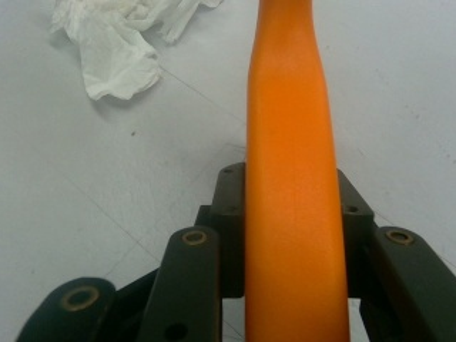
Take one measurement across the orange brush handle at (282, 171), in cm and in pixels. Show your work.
True size ≈ 2.2 cm
Edges: (247, 171), (335, 171)
Size in the image = 335 − 247 = 88 px
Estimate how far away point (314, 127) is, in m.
0.081
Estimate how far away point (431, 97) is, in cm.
19.8
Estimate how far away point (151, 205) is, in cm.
17.4
